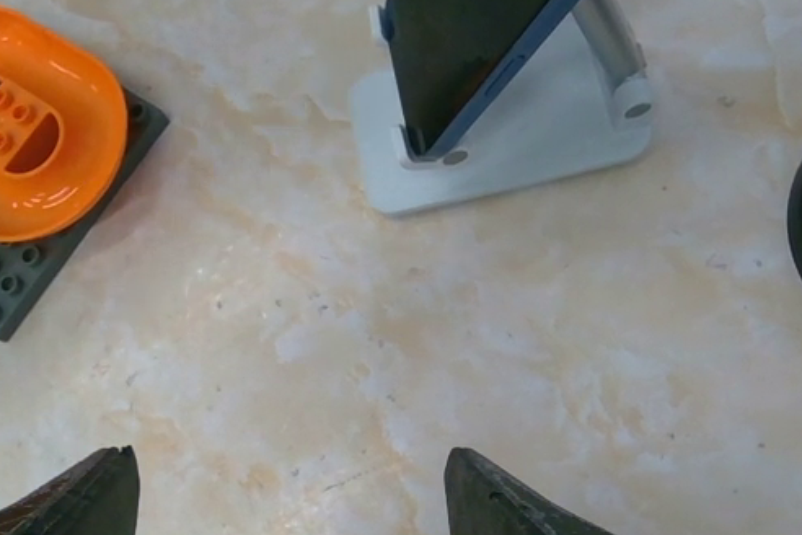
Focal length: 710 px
- Quick sanity check: is the phone closer than 0.1 metres to the end effector tips?
= No.
- What is the remaining forward travel for the fingers to reach the white holder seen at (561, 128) (m)? Leave out the unit.
= 0.169
- Give the lateral move that would center the gripper on the white holder. Answer in m. Leave out the unit. Count left as positive.
= -0.105
